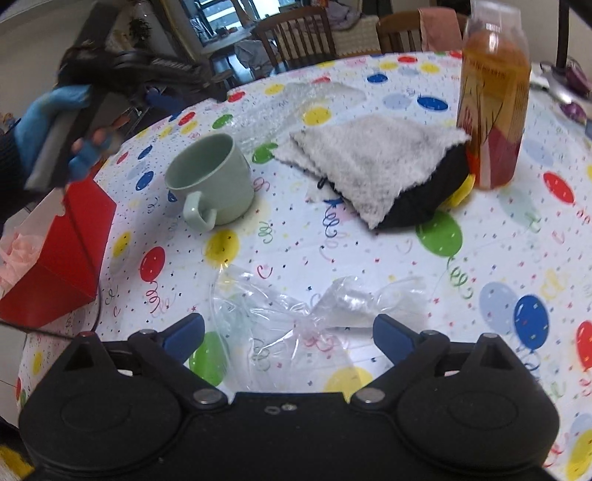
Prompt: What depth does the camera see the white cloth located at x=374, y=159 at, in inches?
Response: 9.6

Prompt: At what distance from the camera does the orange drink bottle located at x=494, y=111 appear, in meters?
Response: 0.157

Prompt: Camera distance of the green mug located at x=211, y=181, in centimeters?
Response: 24.8

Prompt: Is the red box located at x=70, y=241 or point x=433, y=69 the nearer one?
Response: red box located at x=70, y=241

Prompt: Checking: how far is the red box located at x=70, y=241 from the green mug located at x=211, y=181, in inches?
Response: 9.9

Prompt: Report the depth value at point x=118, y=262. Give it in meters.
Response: 0.344

